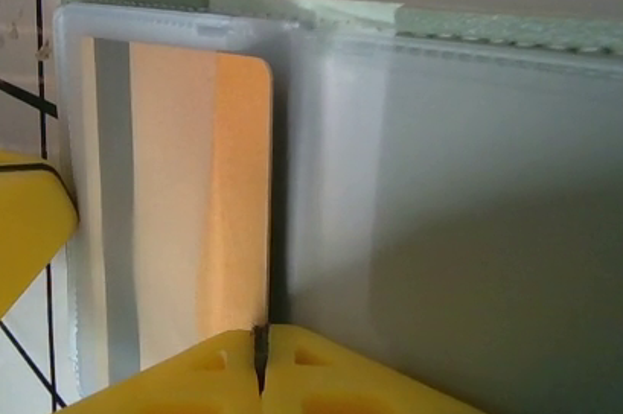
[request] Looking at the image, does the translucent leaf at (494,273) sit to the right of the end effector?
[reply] Yes
